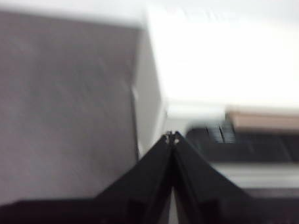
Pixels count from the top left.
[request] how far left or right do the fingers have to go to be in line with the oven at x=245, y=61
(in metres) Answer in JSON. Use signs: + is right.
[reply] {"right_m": 0.102}
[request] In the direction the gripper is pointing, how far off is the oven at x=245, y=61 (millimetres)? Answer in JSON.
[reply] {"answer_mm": 299}
